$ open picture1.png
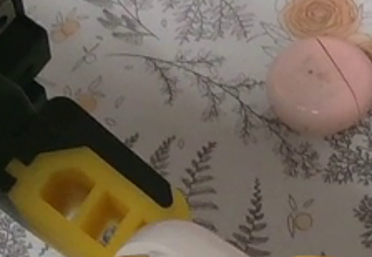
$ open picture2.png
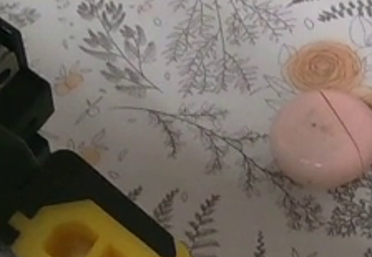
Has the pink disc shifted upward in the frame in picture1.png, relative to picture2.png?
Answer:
Yes
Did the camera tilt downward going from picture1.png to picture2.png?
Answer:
No
